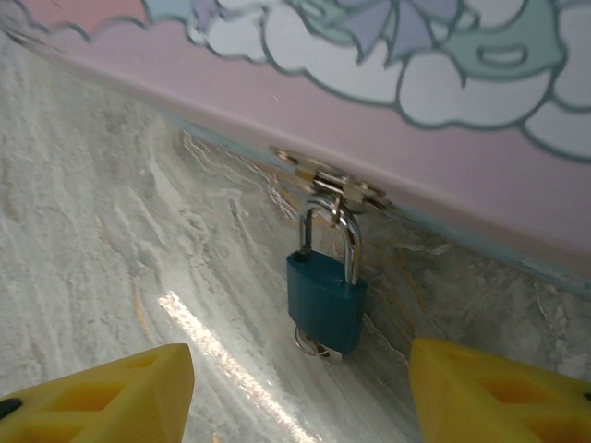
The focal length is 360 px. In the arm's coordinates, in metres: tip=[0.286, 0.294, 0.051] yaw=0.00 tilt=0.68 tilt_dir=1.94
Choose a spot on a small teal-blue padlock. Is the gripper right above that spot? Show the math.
Small teal-blue padlock: pixel (324, 297)
Spot straight below the gripper: (314, 348)
Error right in the image ≈ 0.005 m
Error up in the image ≈ 0.015 m
Image right, in the arm's axes = (cos(yaw), sin(yaw)) = (cos(0.00), sin(0.00)) = (1.000, 0.000)
Image up, in the arm's axes = (-sin(yaw), cos(yaw)) = (0.000, 1.000)
Move = error right · image right + error up · image up = 0.005 · (1.000, 0.000) + 0.015 · (0.000, 1.000) = (0.005, 0.015) m
Goal = tip + move = (0.286, 0.294) + (0.005, 0.015) = (0.291, 0.309) m
Distance to move = √(0.005² + 0.015²) = 0.016 m
Lined up (within 0.02 m)? 0.016 < 0.02, so yes
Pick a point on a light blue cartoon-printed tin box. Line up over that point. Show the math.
Light blue cartoon-printed tin box: pixel (369, 93)
Spot straight below the gripper: (314, 348)
Error right in the image ≈ 0.024 m
Error up in the image ≈ 0.046 m
Image right, in the arm's axes = (cos(yaw), sin(yaw)) = (cos(0.00), sin(0.00)) = (1.000, 0.000)
Image up, in the arm's axes = (-sin(yaw), cos(yaw)) = (0.000, 1.000)
Move = error right · image right + error up · image up = 0.024 · (1.000, 0.000) + 0.046 · (0.000, 1.000) = (0.024, 0.046) m
Goal = tip + move = (0.286, 0.294) + (0.024, 0.046) = (0.310, 0.340) m
Distance to move = √(0.024² + 0.046²) = 0.052 m
Lined up before the move (within 0.02 m)? 0.052 ≥ 0.02, so no
